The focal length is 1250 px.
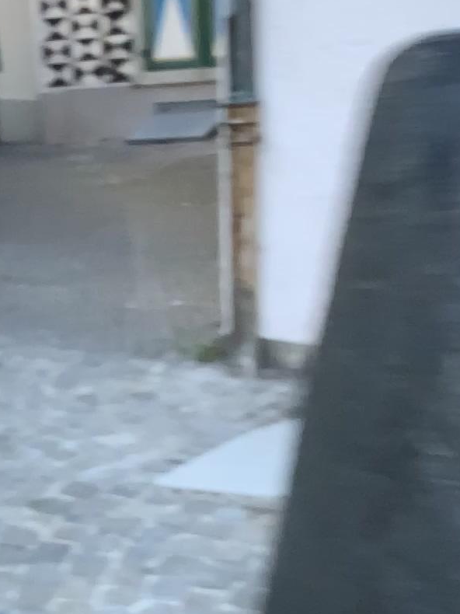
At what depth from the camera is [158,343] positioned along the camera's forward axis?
4.67 metres

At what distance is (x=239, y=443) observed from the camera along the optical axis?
11.3ft

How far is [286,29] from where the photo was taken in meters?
4.30

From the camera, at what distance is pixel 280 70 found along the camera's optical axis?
432 centimetres

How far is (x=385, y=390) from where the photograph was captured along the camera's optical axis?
69 cm

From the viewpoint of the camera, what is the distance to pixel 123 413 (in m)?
3.80

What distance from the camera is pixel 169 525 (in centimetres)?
296

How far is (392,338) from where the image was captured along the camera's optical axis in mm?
697

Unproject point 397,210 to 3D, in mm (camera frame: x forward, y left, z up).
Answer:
(698, -90, 52)

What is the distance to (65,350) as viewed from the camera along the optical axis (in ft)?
15.2
